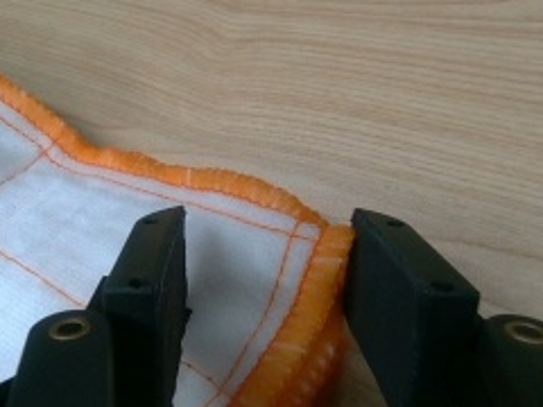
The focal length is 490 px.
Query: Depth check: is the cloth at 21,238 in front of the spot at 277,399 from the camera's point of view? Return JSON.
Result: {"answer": false}
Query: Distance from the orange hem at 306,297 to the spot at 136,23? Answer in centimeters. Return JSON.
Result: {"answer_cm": 15.7}
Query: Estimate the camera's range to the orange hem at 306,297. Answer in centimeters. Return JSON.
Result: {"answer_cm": 9.1}
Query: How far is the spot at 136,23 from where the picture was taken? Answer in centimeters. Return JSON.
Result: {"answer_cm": 20.2}
